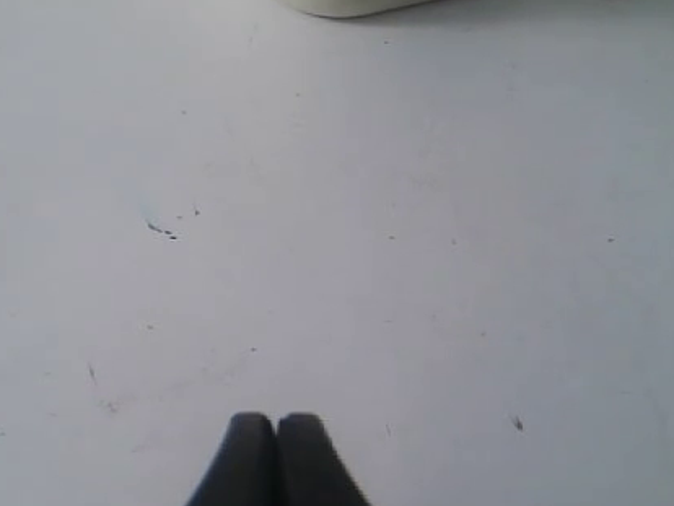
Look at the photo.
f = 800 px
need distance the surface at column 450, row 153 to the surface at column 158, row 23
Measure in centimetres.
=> Close to 18.5 centimetres.
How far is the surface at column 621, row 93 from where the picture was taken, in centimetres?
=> Roughly 41.3 centimetres.
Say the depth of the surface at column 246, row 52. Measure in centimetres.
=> Approximately 42.7 centimetres.
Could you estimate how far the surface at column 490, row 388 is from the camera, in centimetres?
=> Roughly 28.4 centimetres from the viewpoint.
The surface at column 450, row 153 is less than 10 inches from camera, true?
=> No.
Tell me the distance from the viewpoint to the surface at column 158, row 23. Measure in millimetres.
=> Maybe 444 millimetres.
